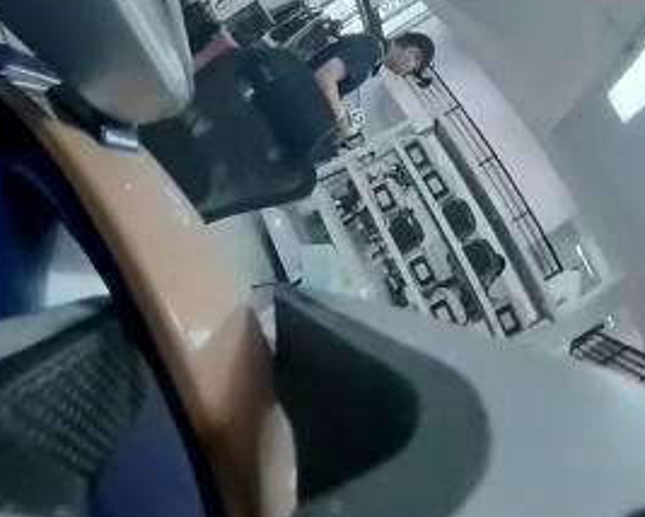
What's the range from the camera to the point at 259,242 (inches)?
Approximately 123.0 in.

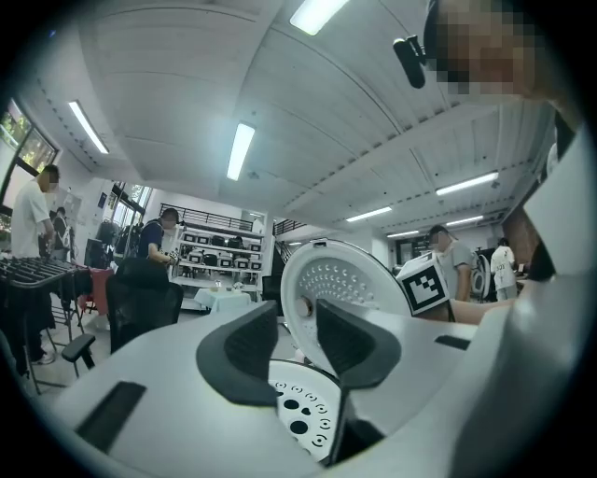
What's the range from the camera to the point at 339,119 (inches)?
Approximately 52.9 in.

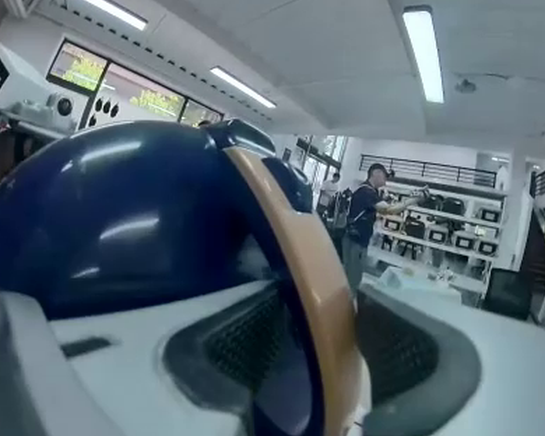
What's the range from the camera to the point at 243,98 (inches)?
Approximately 153.3 in.

